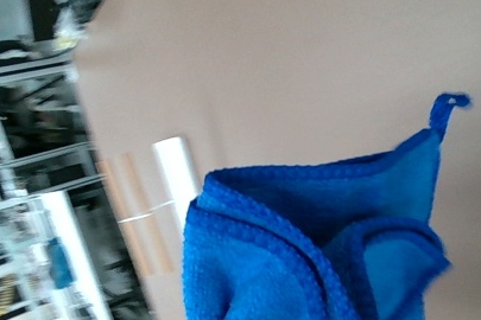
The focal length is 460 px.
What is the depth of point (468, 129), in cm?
39.0
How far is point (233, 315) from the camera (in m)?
0.13
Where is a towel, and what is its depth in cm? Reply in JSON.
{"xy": [311, 261], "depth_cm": 12.2}
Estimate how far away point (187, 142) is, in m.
0.85
